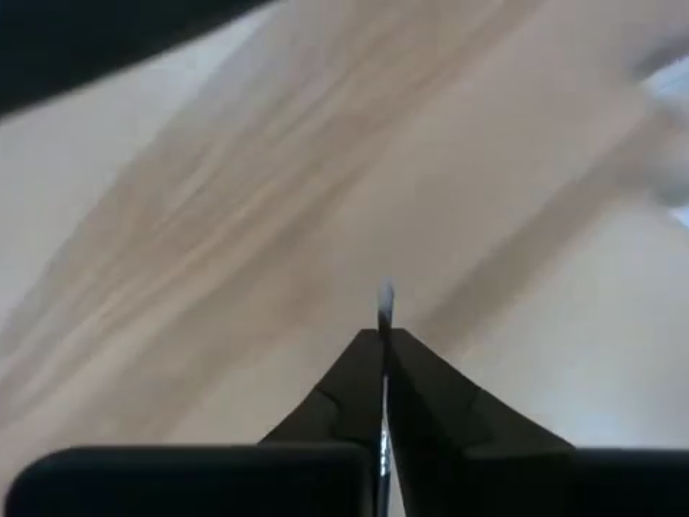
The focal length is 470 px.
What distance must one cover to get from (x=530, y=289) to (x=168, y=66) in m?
0.114

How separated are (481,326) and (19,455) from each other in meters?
0.141

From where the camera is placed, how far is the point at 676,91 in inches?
4.82

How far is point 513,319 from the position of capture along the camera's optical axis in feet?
0.436

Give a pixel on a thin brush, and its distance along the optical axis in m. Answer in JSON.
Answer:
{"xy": [383, 299], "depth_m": 0.131}

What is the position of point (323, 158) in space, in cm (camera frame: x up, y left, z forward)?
(2.6, 0.5, 12.3)

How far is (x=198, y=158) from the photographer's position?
0.122m

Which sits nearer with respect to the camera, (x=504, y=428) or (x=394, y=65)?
(x=504, y=428)

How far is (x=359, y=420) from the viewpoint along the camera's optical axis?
0.208ft

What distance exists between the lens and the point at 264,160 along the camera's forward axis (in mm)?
123

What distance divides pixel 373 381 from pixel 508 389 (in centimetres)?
7.7

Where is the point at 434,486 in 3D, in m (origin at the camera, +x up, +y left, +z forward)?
(-0.034, -0.013, 0.069)

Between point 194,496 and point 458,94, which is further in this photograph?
point 458,94

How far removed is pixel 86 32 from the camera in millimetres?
116

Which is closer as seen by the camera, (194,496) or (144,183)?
(194,496)

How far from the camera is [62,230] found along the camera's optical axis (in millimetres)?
124

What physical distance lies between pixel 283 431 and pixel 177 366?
0.083 meters

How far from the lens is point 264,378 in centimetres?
13.4
